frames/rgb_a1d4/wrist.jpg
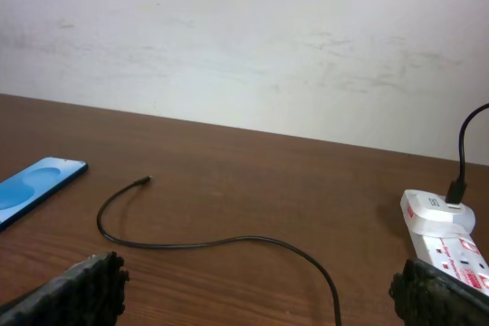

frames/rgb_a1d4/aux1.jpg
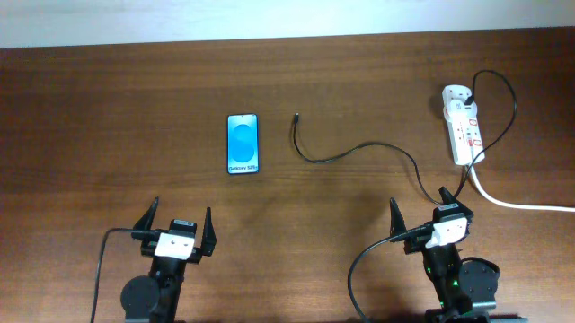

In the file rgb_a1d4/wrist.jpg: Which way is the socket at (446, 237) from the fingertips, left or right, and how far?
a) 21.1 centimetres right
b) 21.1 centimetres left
a)

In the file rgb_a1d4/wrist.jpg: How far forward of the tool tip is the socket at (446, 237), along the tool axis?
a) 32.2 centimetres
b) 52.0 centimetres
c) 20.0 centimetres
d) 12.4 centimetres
c)

